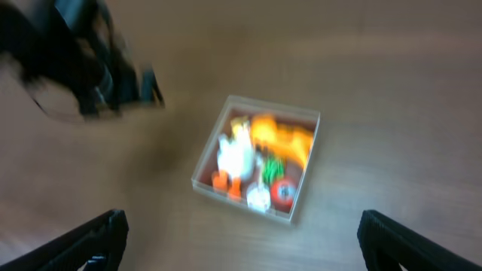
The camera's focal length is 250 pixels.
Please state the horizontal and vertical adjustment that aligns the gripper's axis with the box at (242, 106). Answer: right: 0.4 centimetres and down: 9.0 centimetres
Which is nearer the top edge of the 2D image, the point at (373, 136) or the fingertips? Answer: the point at (373, 136)
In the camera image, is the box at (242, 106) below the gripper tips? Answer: no
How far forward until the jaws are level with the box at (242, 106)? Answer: ~42.5 centimetres
